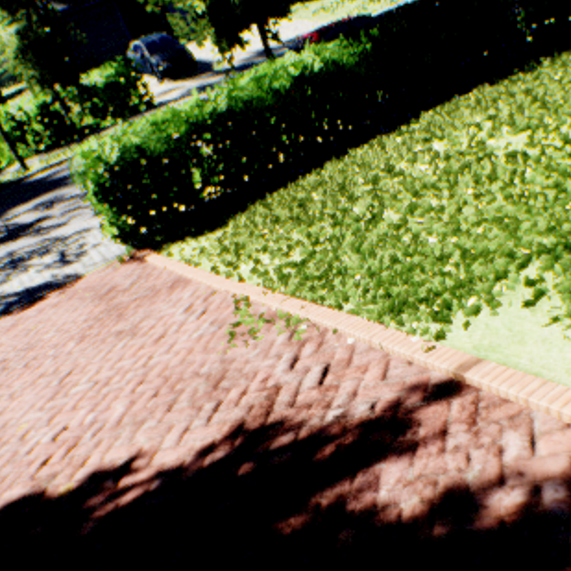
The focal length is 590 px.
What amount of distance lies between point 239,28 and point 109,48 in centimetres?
2916

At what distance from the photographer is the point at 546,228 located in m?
4.68

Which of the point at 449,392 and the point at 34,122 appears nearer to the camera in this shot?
the point at 449,392

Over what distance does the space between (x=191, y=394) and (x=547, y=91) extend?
24.9 ft

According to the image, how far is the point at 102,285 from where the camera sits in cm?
994

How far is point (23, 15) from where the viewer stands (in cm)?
2121

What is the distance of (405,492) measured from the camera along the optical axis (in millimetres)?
2857

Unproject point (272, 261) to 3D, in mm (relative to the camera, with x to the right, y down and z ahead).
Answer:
(-115, -229, 7197)

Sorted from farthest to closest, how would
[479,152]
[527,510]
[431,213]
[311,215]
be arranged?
[311,215]
[479,152]
[431,213]
[527,510]

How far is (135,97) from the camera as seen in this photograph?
1064 inches

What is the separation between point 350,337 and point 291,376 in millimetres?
573

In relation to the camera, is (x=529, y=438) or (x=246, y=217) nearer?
(x=529, y=438)

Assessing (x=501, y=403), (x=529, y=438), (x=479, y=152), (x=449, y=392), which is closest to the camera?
(x=529, y=438)

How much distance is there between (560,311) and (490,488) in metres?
1.63

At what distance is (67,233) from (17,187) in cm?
858

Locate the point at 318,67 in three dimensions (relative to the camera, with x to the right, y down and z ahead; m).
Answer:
(0.69, -3.83, 11.63)

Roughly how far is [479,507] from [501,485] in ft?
0.55

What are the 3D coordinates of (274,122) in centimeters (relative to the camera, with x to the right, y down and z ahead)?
(-12, -287, 1171)

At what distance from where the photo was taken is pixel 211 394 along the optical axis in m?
4.71

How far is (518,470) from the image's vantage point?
268cm

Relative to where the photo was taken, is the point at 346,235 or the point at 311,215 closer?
the point at 346,235

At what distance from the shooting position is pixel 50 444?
5091 mm

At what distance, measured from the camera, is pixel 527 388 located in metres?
3.11
